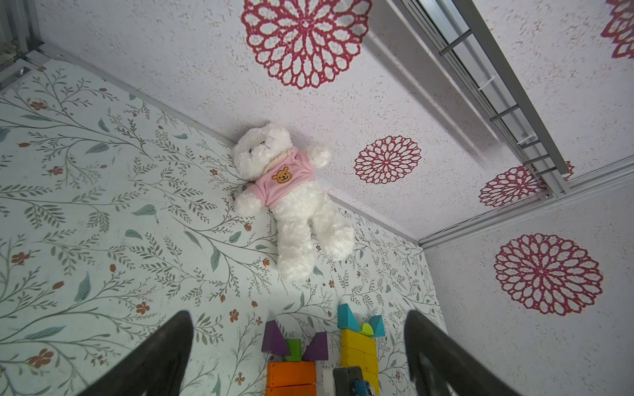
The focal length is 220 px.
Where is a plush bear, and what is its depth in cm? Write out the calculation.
Position in the image: (269, 161)
Opposite edges: (266, 125), (309, 273)
Size in pixels = sqrt((309 - 266)**2 + (273 - 125)**2) = 154 px
Physical size ~ 28.9 cm
Depth = focal length * physical size / size in pixels = 220 * 28.9 / 154 = 41.3 cm
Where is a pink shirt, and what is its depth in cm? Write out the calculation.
Position in the image: (291, 172)
Opposite edges: (262, 200), (308, 159)
Size in pixels = sqrt((308 - 262)**2 + (200 - 159)**2) = 62 px
Physical size ~ 12.3 cm
Depth = focal length * physical size / size in pixels = 220 * 12.3 / 62 = 43.6 cm
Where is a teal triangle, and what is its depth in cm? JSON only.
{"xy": [346, 322], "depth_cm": 44.8}
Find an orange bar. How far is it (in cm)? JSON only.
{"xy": [285, 373], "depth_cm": 34.6}
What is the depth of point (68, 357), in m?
0.236
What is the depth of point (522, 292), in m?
0.642
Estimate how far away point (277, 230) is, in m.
0.478
